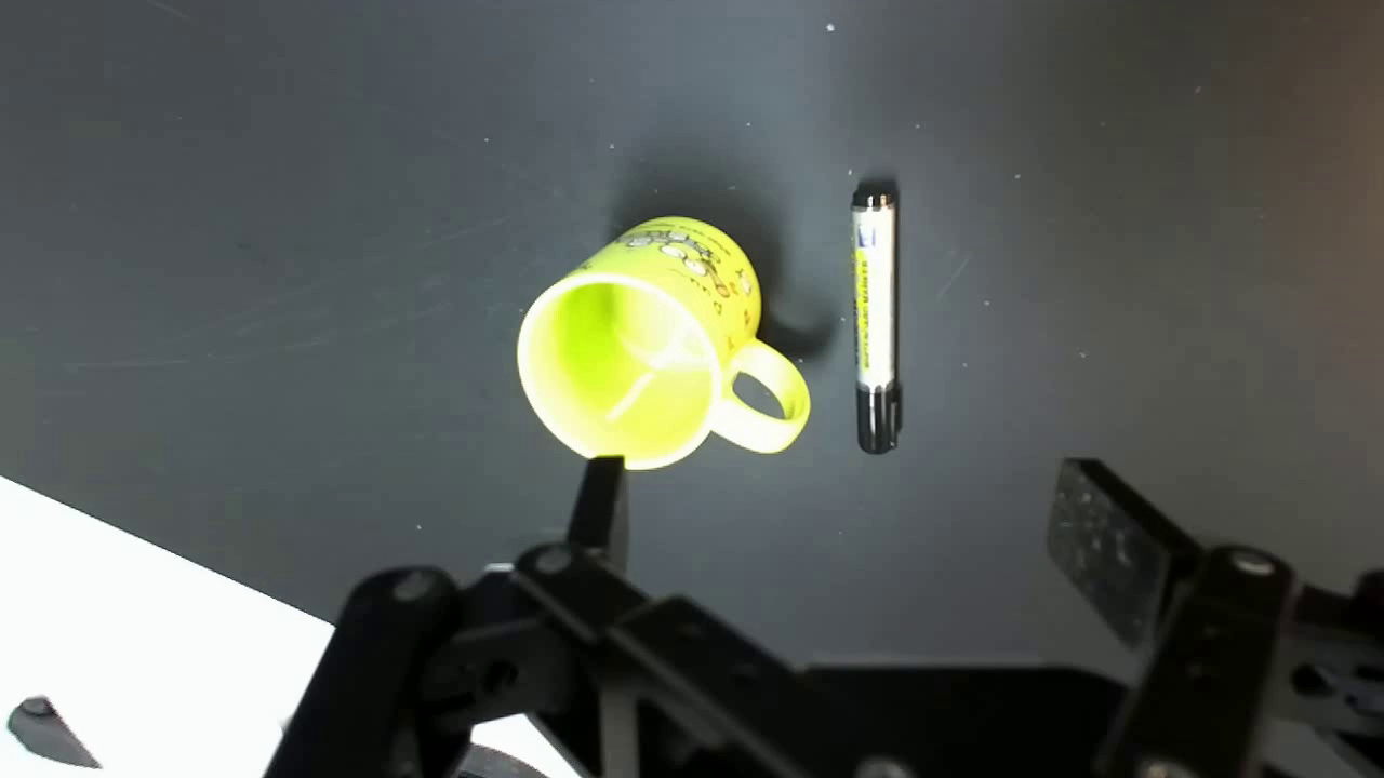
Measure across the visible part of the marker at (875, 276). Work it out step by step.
Actual size ≈ 13.5 cm
Endpoints: (874, 177), (877, 454)
Size in the image = √((877 − 874)² + (454 − 177)²) = 277 px
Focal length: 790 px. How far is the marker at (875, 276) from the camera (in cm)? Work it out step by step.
Depth = focal length × actual size ÷ size in the image = 790 × 13.5 ÷ 277 = 38.5 cm
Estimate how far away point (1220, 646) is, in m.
0.09
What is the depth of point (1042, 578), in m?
0.42
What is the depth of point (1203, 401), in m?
0.36
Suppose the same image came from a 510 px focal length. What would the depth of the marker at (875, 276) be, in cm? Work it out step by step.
Depth = focal length × actual size ÷ size in the image = 510 × 13.5 ÷ 277 = 24.9 cm
